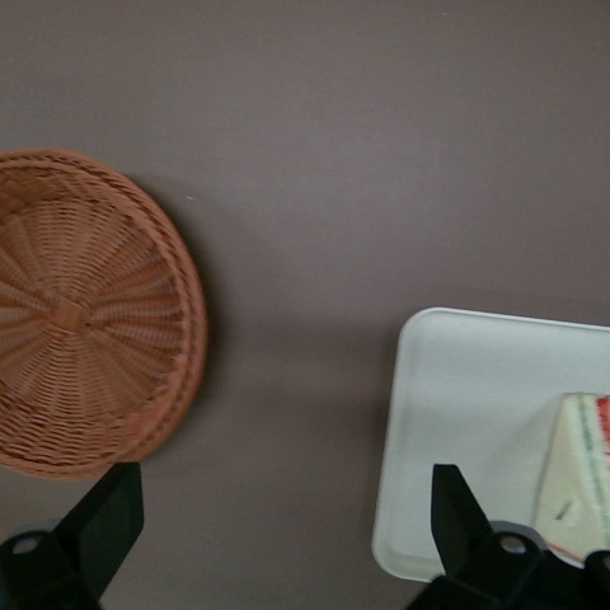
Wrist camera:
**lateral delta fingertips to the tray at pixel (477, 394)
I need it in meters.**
0.15 to the right

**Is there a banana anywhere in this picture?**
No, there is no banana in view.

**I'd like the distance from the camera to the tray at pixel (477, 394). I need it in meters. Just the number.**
0.45

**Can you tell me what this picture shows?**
A round reddish-brown woven basket sits at the left and a white tray holding a pale wedge-like item with red and green markings sits at the right, on a plain grey-brown surface with black gripper fingers at the bottom edge.

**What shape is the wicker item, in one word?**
Round

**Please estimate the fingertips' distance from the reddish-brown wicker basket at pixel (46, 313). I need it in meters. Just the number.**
0.41

